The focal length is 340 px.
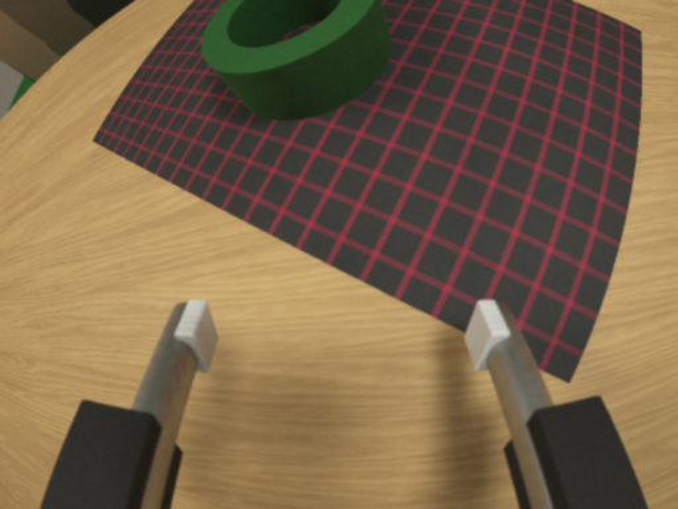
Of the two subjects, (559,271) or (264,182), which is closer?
(559,271)

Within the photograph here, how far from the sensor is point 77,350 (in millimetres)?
218

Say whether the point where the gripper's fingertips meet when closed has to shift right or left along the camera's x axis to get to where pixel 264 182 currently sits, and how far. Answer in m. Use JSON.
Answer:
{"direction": "left", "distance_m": 0.045}

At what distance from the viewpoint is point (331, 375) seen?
16.0 cm

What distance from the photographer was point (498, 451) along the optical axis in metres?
0.130

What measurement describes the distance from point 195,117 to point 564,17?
280 millimetres

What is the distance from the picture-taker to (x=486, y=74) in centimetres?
17.2

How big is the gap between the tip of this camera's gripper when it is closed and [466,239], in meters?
0.079

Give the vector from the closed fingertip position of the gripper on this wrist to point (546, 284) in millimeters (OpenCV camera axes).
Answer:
(95, -9, 28)

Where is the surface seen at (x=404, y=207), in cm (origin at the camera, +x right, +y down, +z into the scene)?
(3.3, -2.3, 16.8)

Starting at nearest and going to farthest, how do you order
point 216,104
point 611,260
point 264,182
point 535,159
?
point 611,260, point 535,159, point 264,182, point 216,104

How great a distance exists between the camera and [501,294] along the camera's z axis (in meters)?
0.146

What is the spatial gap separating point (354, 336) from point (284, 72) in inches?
5.35

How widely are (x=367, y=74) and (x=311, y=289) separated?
0.126 meters

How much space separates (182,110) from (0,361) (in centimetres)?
38.8

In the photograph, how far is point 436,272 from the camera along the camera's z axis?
0.515 feet

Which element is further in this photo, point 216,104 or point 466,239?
point 216,104

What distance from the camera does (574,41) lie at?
0.524 ft

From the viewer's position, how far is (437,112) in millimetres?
175

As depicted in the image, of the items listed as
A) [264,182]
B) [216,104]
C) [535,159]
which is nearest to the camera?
[535,159]

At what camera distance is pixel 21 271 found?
275mm

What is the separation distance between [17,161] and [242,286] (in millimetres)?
499

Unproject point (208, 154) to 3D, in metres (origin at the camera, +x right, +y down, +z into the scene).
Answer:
(-0.088, -0.067, 0.214)

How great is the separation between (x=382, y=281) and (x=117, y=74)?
36.8cm

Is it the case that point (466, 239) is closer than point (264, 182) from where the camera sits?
Yes

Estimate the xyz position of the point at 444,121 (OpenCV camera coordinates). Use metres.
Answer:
(0.057, -0.073, 0.173)
